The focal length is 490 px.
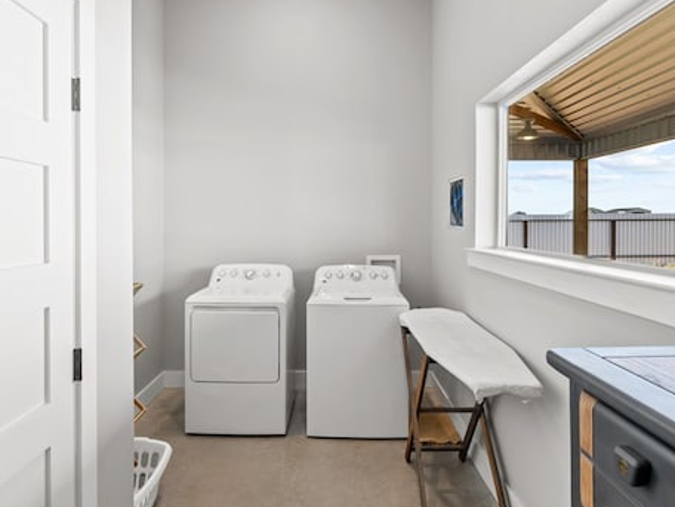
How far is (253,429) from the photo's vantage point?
3.01m

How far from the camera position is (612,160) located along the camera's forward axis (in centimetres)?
147

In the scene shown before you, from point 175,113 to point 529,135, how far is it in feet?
8.54

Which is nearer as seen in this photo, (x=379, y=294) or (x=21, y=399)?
(x=21, y=399)

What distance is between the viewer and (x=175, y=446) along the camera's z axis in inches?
115

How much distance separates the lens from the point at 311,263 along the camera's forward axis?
146 inches

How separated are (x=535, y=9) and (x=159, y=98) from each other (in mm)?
2759

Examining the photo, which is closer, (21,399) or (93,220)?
(21,399)

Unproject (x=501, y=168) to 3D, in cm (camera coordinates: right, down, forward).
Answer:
(85, -44, 247)

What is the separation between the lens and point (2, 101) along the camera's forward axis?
118 centimetres

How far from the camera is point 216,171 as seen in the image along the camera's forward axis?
3.71m

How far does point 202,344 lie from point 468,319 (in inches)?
61.3

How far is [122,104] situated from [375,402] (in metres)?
2.03

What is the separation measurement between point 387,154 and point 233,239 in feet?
4.28

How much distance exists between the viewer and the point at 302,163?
3682 millimetres

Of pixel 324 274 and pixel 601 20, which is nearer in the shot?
pixel 601 20

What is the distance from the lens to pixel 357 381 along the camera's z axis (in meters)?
2.90

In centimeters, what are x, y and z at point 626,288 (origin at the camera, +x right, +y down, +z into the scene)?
(73, 9, 119)

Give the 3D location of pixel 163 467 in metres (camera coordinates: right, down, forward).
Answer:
(-0.76, 0.94, 2.30)

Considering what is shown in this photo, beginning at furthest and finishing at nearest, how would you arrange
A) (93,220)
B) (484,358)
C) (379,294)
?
(379,294) → (484,358) → (93,220)

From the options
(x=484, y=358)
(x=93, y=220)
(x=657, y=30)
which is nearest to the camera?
(x=657, y=30)

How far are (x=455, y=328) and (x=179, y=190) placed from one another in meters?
2.34

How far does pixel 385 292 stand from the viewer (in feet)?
10.9
